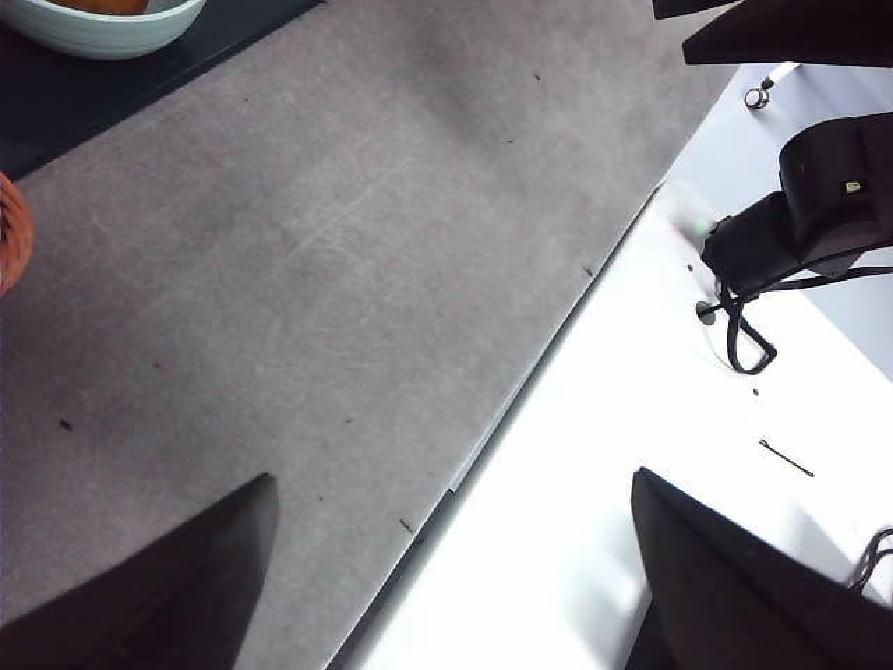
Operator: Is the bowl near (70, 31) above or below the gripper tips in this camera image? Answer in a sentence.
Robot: The bowl near (70, 31) appears above the gripper tips in the camera image.
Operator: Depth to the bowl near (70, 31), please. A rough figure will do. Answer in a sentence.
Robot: The bowl lies at roughly 27 cm from the camera.
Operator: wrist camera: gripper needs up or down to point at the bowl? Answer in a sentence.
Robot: To be aimed dead at the bowl, I should move in my camera view up.
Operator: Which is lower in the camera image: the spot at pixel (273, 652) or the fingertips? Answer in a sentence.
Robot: In the camera image, the spot at pixel (273, 652) appears lower than the fingertips.
